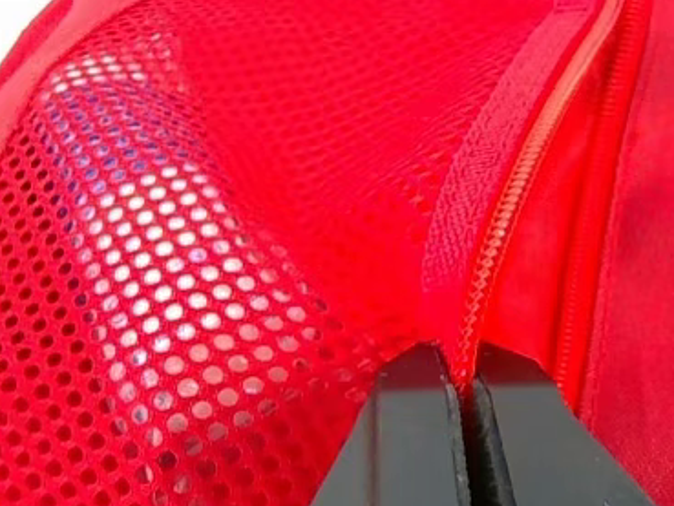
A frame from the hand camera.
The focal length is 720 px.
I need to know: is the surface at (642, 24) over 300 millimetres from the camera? Nope
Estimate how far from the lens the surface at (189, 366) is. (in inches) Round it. Roughly 4 inches
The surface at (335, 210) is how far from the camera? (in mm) Roughly 121 millimetres
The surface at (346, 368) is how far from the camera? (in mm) Roughly 105 millimetres
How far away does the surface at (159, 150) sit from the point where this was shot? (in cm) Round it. Roughly 13 centimetres
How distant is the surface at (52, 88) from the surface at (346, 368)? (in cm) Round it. Roughly 9 centimetres
